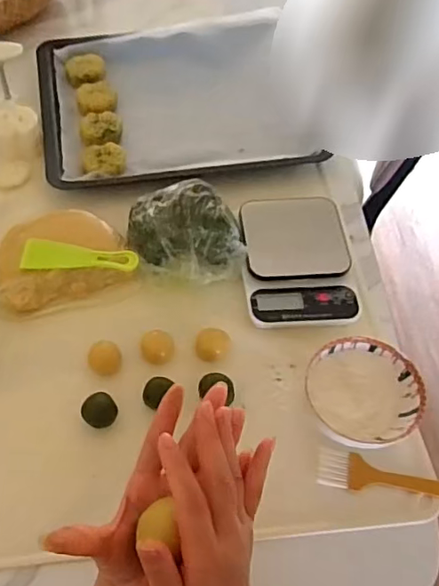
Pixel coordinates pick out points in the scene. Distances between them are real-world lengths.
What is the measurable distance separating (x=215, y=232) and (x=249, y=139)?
0.761 ft

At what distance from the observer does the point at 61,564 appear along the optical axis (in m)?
0.450

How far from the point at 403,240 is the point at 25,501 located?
1.477 m

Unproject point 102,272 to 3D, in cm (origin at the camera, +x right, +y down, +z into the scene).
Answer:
(-14.5, -2.2, 62.7)

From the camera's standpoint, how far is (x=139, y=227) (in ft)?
2.082

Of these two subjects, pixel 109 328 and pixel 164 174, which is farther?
pixel 164 174

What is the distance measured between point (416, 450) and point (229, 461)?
1.037 feet

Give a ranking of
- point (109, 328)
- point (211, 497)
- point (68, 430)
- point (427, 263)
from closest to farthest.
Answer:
1. point (211, 497)
2. point (68, 430)
3. point (109, 328)
4. point (427, 263)

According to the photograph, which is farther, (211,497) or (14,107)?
(14,107)

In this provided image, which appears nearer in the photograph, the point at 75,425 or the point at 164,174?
the point at 75,425

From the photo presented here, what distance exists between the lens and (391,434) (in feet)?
1.787

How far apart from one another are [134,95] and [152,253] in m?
0.321

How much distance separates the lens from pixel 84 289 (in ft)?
2.029

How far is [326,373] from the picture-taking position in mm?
562

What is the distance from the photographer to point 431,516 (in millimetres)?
528

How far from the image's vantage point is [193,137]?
2.644ft

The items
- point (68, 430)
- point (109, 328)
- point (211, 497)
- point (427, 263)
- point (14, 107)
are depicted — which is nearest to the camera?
point (211, 497)

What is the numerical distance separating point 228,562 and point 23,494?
272 mm

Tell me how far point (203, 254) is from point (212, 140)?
227 millimetres

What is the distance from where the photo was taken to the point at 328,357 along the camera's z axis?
1.887 ft

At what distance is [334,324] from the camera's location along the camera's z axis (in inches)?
25.32

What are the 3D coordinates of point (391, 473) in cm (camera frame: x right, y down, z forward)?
(17.7, 19.4, 55.9)

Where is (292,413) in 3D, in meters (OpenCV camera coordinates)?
(0.078, 0.137, 0.579)
